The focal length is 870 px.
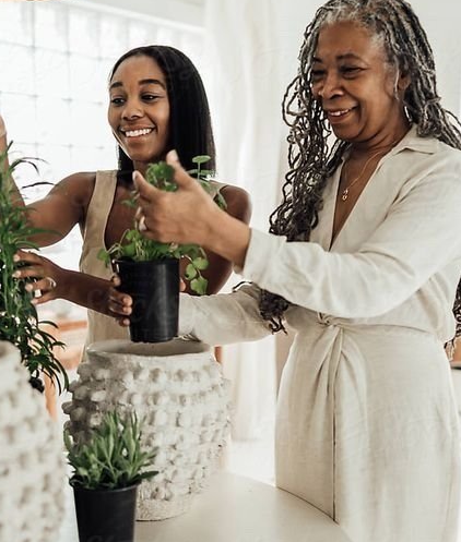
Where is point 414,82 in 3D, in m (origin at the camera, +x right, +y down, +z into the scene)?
(0.29, -0.30, 1.37)

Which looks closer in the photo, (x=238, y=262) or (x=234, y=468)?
(x=238, y=262)

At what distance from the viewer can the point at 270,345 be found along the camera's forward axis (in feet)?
13.7

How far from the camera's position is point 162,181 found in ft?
3.45

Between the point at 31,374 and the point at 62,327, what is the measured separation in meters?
2.07

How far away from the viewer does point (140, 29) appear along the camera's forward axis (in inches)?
149

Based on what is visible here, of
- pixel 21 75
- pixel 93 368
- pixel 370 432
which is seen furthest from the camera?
pixel 21 75

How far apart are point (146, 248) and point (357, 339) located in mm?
386

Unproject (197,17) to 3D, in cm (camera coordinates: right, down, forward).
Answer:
(-15, -114, 390)

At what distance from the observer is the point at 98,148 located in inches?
144

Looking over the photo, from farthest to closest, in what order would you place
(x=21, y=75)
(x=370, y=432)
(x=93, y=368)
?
(x=21, y=75) → (x=370, y=432) → (x=93, y=368)

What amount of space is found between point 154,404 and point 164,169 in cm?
28

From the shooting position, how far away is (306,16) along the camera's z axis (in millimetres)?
4632

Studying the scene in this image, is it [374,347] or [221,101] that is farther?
[221,101]

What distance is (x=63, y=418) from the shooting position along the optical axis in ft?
9.64

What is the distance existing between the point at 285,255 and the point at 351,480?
1.26 feet

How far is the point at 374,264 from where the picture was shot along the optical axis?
1158mm

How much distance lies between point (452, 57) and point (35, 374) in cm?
420

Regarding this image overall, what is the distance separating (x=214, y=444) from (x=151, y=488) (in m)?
0.10

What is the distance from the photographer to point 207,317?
53.2 inches

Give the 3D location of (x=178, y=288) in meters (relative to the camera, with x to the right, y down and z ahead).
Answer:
(-0.07, 0.02, 1.14)

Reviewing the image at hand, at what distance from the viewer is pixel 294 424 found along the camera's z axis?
4.50 ft

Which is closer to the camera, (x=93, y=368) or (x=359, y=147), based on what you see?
(x=93, y=368)
